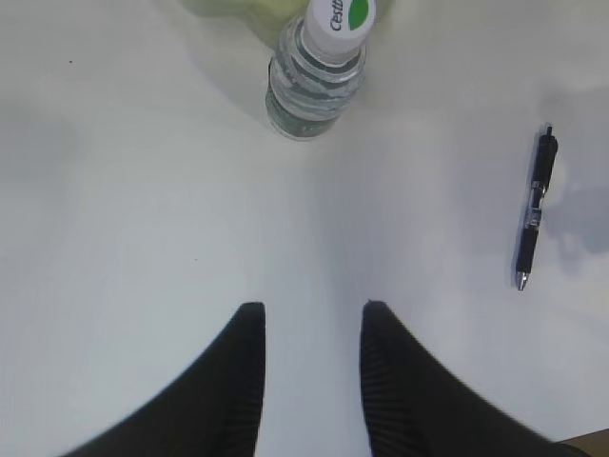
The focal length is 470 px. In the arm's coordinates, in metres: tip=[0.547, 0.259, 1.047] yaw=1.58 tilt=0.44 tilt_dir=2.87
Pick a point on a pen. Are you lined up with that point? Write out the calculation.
Pen: at (548, 145)
Going straight down, the gripper lands at: (267, 272)
Offset right in the image ≈ 0.247 m
Offset up in the image ≈ 0.112 m
Image right, in the arm's axes = (cos(yaw), sin(yaw)) = (cos(1.58), sin(1.58)) = (-0.009, 1.000)
Image up, in the arm's axes = (-sin(yaw), cos(yaw)) = (-1.000, -0.009)
Move = offset right × image right + offset up × image up = 0.247 × (-0.009, 1.000) + 0.112 × (-1.000, -0.009) = (-0.114, 0.246) m
New position = tip + move = (0.547, 0.259) + (-0.114, 0.246) = (0.433, 0.505) m
Distance to move = √((-0.114)² + 0.246²) = 0.271 m
Lined up (within 0.02 m)? 0.271 ≥ 0.02, so no
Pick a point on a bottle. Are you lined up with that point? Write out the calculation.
Bottle: at (316, 67)
Going straight down, the gripper lands at: (267, 272)
Offset right in the image ≈ 0.020 m
Offset up in the image ≈ 0.122 m
Image right, in the arm's axes = (cos(yaw), sin(yaw)) = (cos(1.58), sin(1.58)) = (-0.009, 1.000)
Image up, in the arm's axes = (-sin(yaw), cos(yaw)) = (-1.000, -0.009)
Move = offset right × image right + offset up × image up = 0.020 × (-0.009, 1.000) + 0.122 × (-1.000, -0.009) = (-0.122, 0.019) m
New position = tip + move = (0.547, 0.259) + (-0.122, 0.019) = (0.425, 0.278) m
Distance to move = √((-0.122)² + 0.019²) = 0.123 m
Lined up (within 0.02 m)? 0.123 ≥ 0.02, so no
